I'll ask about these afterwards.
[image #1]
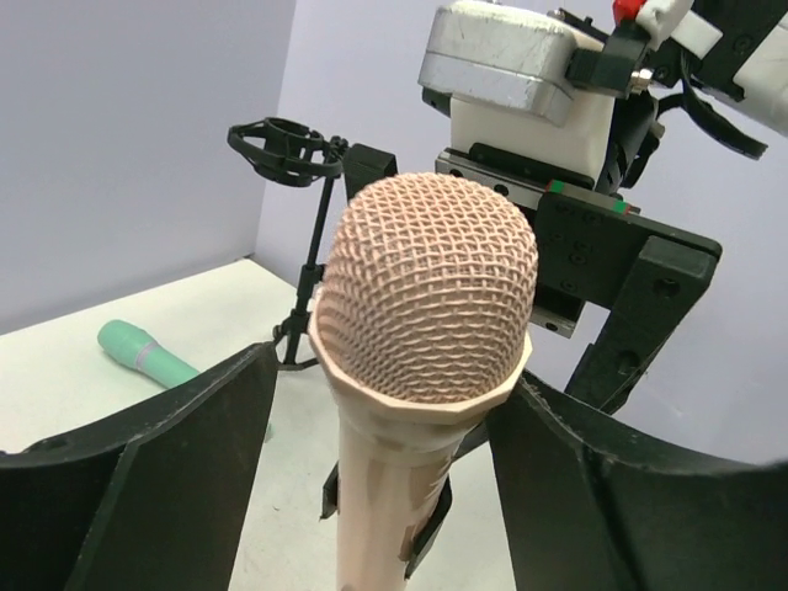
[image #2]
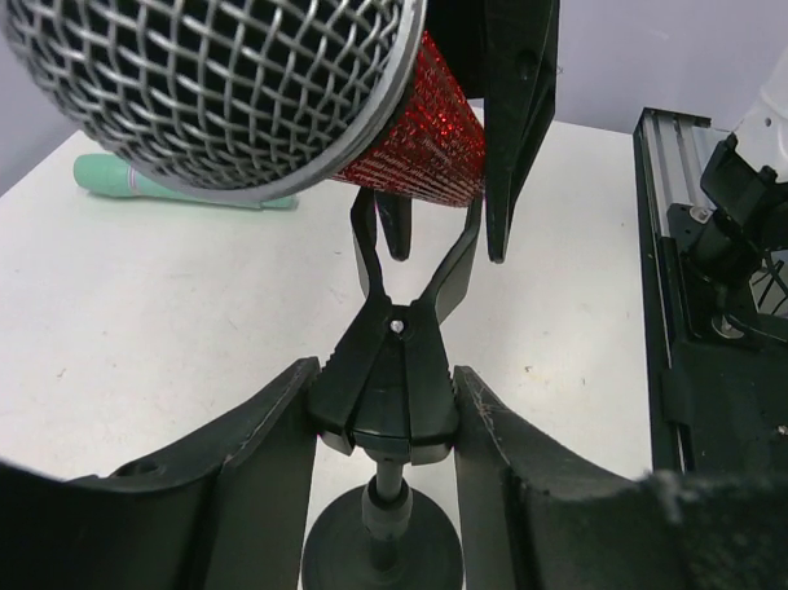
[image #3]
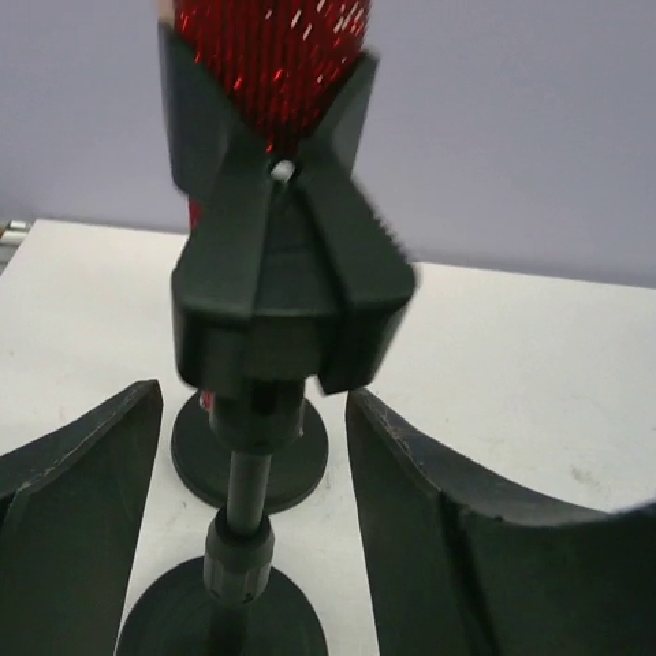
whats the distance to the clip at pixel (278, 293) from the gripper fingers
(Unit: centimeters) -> 7.3
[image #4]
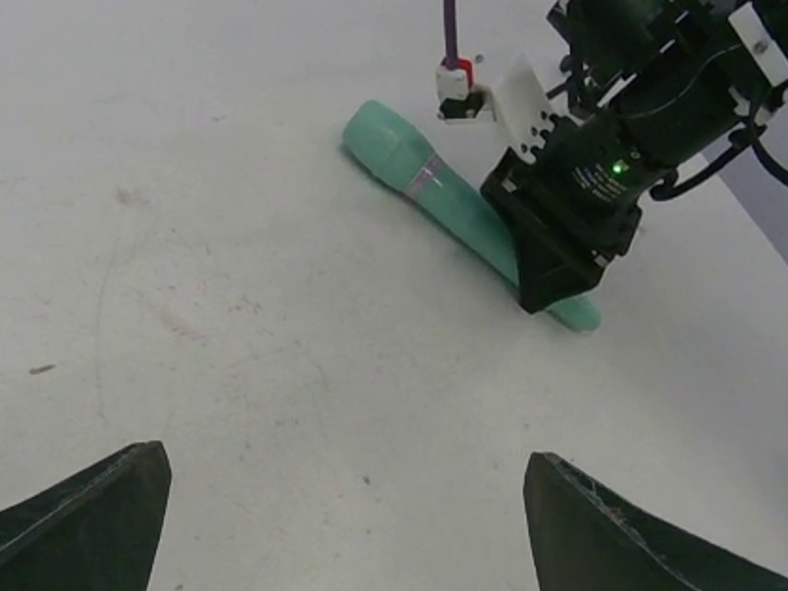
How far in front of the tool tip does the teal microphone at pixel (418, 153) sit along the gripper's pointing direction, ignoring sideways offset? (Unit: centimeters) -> 37.4
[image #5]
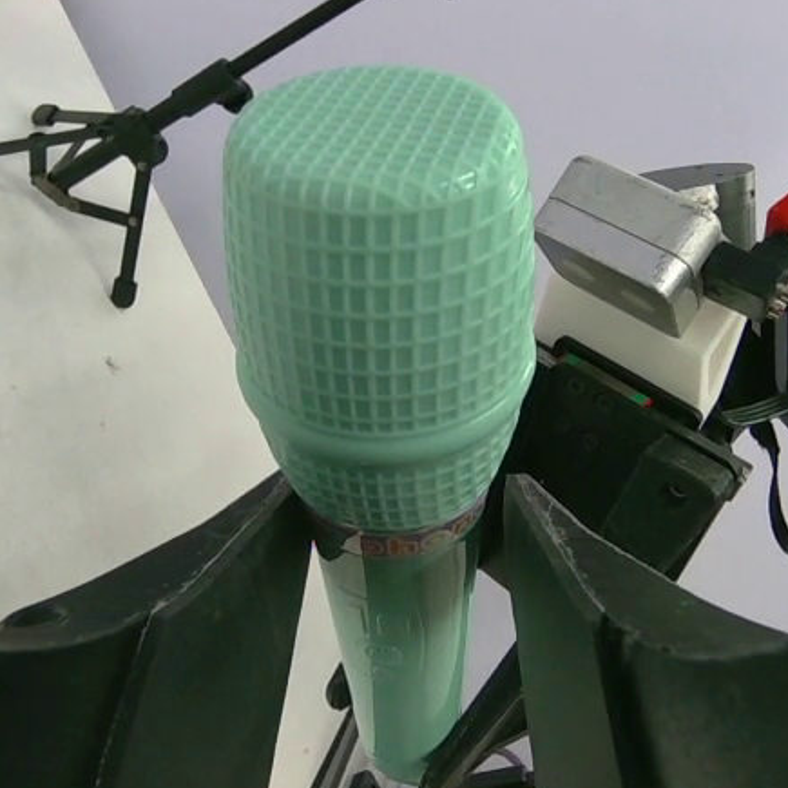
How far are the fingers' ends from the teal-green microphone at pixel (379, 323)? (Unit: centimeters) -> 7.2
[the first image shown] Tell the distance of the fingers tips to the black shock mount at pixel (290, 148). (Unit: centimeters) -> 28.4
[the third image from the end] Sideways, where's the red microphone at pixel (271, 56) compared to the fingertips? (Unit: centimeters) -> right: 0.5
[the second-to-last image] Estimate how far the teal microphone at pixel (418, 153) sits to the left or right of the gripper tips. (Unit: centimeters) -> right: 3.6
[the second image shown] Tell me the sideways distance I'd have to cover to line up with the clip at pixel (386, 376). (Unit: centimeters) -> right: 0.1
